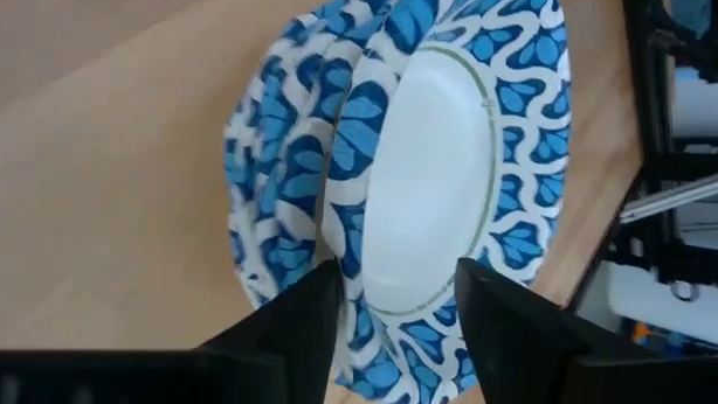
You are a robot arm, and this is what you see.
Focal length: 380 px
How far does the top bowl @ 434,168 lie from the point of view of this shot? Answer in m.

~0.210 m

When you look at this picture and think about how far things are from the camera, which would you say is nearer, the spot at 504,348 or the spot at 530,58?

The spot at 504,348

Work out how far the spot at 312,311 is from the camera's viewpoint. Answer in m.

~0.073 m

